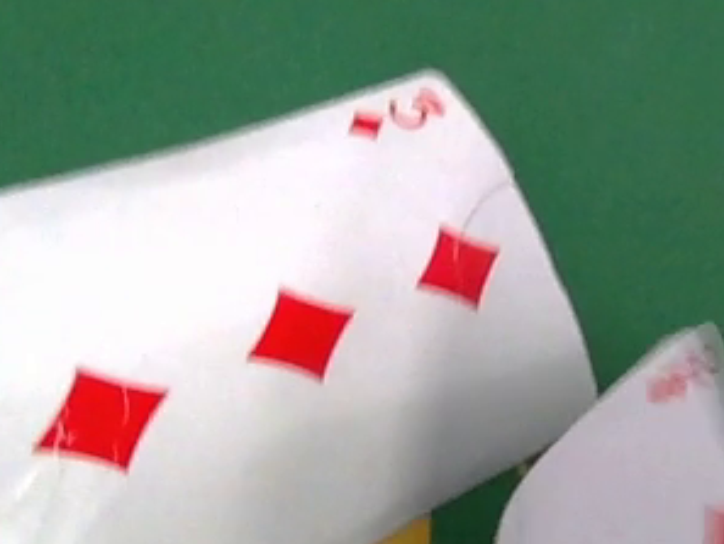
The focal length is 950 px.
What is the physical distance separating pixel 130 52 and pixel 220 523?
2.51 inches

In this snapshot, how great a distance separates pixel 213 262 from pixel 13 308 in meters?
0.024

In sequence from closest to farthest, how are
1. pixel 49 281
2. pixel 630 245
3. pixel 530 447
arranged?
pixel 49 281
pixel 530 447
pixel 630 245

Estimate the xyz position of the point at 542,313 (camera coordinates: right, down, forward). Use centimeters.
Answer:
(2.8, 0.6, 14.5)

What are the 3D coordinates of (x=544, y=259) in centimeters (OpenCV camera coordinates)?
(2.9, -0.2, 14.7)

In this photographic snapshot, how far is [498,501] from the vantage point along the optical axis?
136 mm

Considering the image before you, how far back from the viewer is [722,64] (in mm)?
181

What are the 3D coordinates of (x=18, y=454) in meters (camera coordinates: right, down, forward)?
(-0.038, 0.020, 0.108)

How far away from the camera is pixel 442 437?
0.434ft

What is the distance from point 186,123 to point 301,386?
0.039 m

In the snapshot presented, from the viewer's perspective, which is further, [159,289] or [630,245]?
[630,245]

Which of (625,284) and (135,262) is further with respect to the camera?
(625,284)

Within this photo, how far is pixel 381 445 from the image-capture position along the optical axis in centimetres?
12.8

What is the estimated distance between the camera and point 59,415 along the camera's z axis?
111 mm

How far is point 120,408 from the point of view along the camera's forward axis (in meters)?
0.114

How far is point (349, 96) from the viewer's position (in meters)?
0.146

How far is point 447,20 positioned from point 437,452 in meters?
0.070

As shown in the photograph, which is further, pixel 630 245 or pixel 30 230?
pixel 630 245

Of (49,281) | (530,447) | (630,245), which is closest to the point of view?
(49,281)

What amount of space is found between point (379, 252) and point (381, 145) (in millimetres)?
17

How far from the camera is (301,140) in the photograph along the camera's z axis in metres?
0.137

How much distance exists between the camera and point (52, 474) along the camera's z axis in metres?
0.109
